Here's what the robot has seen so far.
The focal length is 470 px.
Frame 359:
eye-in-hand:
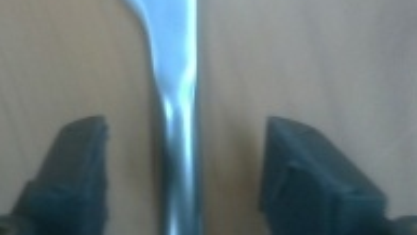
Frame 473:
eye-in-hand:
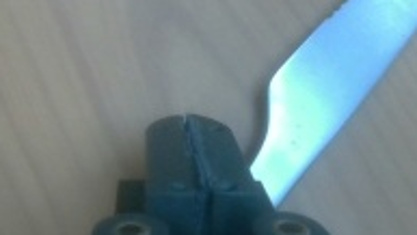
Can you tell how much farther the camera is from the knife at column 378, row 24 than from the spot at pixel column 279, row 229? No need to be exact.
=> ~0.07m
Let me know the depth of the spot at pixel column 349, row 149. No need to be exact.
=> ~0.13m
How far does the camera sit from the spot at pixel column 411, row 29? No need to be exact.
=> ~0.14m
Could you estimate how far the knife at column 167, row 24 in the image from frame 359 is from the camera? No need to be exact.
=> ~0.12m
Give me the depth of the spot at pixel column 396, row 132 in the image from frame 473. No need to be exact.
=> ~0.14m
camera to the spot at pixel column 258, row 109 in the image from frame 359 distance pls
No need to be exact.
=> ~0.13m
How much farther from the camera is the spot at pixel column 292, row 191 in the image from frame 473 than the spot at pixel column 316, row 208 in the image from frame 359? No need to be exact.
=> 0.05m
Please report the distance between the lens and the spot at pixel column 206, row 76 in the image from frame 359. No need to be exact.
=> ~0.13m
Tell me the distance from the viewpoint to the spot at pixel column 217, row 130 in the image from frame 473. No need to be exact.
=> ~0.09m
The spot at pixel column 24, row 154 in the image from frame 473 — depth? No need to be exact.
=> ~0.11m
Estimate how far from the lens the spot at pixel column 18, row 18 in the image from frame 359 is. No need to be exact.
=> ~0.12m
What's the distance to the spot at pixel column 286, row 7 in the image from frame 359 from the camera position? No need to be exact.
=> ~0.13m
